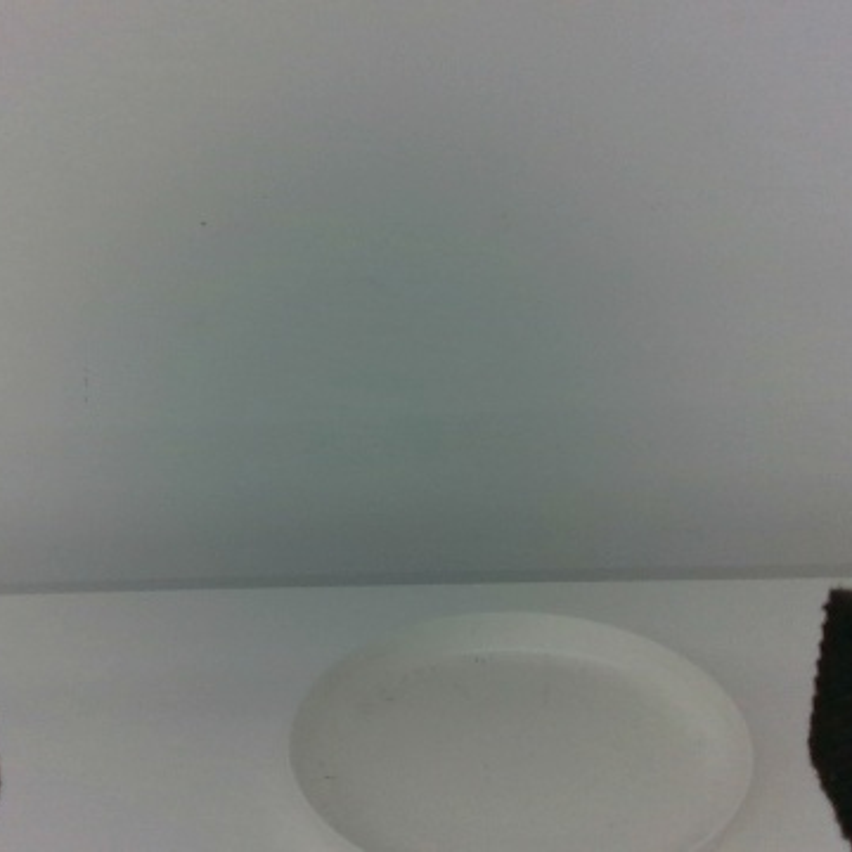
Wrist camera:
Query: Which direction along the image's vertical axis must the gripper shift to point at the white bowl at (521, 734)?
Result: down
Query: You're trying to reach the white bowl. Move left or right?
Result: right
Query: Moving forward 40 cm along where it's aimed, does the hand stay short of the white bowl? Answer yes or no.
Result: no
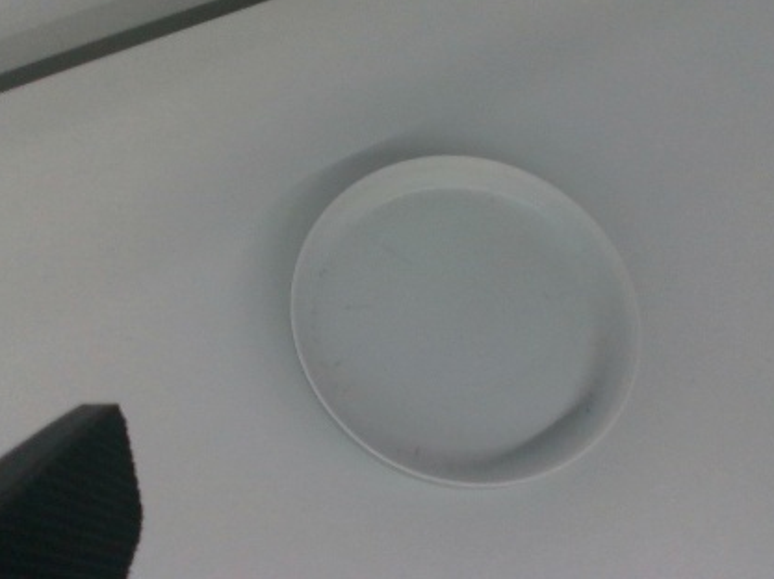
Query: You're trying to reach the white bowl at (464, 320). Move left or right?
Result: right
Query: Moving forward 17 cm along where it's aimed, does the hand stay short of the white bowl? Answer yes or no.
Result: yes
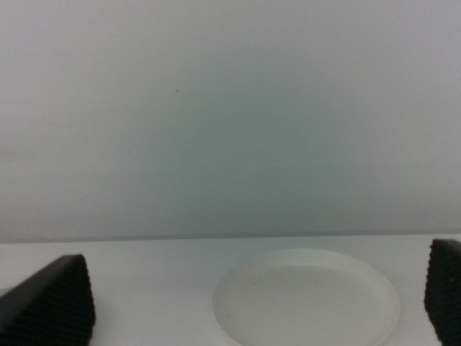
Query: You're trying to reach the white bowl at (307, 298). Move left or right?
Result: right
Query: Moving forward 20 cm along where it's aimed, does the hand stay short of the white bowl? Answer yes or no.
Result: yes
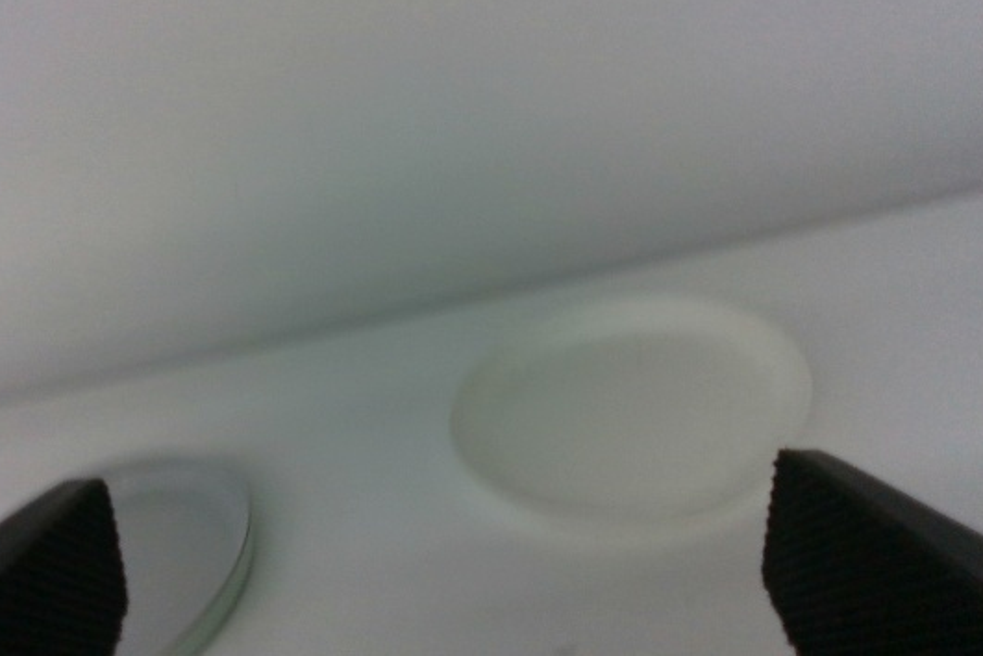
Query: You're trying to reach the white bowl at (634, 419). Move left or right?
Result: right
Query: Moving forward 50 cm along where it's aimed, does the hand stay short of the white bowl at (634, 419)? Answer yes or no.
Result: no
